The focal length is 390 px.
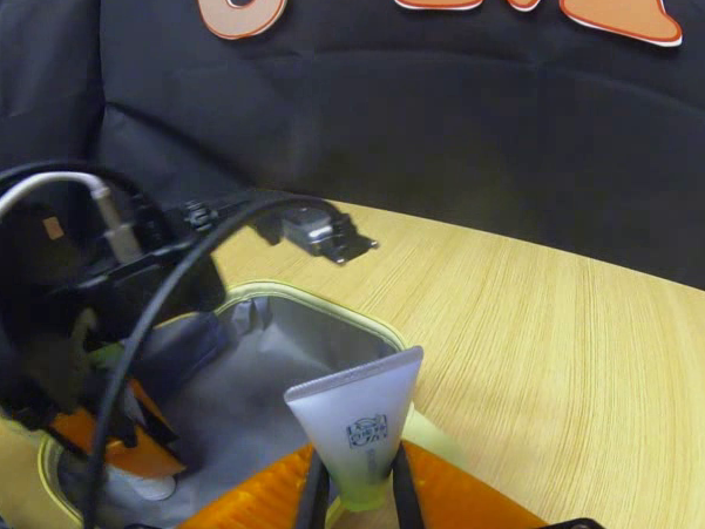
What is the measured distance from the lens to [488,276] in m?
0.488

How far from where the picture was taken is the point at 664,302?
1.342 feet

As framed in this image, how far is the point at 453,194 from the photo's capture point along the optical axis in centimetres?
57.9

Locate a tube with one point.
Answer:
[359, 434]

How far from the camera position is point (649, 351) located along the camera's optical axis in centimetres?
33.6

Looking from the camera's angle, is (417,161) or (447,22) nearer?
(447,22)

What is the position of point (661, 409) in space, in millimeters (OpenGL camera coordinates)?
(320, -164, -262)

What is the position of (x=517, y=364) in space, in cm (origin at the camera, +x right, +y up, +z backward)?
(17.0, -11.4, -34.8)

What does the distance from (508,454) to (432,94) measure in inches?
20.47

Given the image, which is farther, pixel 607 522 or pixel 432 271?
pixel 432 271

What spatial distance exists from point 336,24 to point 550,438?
673 millimetres

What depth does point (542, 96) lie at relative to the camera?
416 millimetres

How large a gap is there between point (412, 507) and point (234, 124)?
757mm

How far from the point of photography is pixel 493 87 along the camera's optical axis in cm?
44.5

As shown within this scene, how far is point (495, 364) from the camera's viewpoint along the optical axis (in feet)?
1.149

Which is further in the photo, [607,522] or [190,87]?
[190,87]

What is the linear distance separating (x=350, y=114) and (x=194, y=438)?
55.6 centimetres

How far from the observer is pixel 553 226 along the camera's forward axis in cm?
52.7
